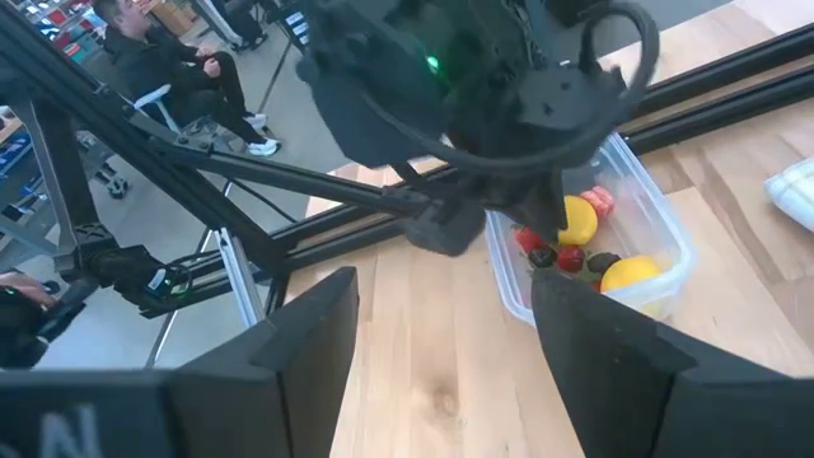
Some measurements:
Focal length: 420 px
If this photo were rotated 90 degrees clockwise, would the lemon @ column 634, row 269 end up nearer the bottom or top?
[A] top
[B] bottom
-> [B]
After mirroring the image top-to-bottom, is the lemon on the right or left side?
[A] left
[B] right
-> [B]
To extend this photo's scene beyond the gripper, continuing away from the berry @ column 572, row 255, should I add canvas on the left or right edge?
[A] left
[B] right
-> [A]
